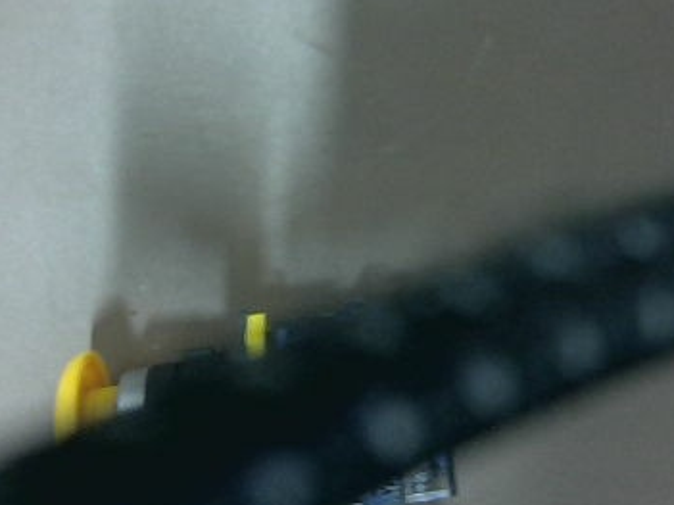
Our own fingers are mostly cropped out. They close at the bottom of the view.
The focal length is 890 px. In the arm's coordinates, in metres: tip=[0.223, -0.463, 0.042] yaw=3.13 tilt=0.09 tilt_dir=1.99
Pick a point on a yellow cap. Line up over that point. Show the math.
Yellow cap: at (87, 394)
Going straight down, the gripper lands at: (430, 452)
Error right in the picture: about -0.072 m
Error up in the picture: about 0.003 m
Picture right, in the arm's axes = (cos(yaw), sin(yaw)) = (cos(3.13), sin(3.13)) = (-1.000, 0.012)
Picture up, in the arm's axes = (-sin(yaw), cos(yaw)) = (-0.012, -1.000)
Move = error right * picture right + error up * picture up = -0.072 * (-1.000, 0.012) + 0.003 * (-0.012, -1.000) = (0.072, -0.004) m
New position = tip + move = (0.223, -0.463) + (0.072, -0.004) = (0.295, -0.467) m
Length of the move = sqrt(0.072^2 + (-0.004)^2) = 0.072 m
Lined up already (within 0.02 m)? 0.072 >= 0.02, so no
